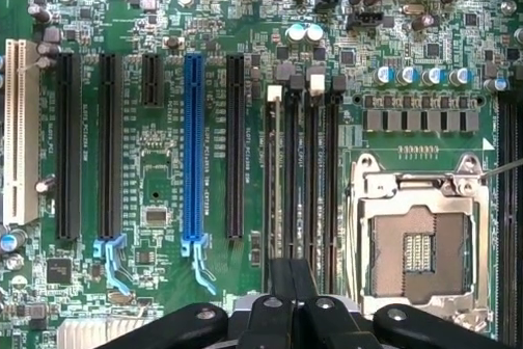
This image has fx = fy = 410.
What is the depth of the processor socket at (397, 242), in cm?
22.7
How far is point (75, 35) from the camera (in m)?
0.205
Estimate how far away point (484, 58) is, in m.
0.219
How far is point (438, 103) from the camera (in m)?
0.217
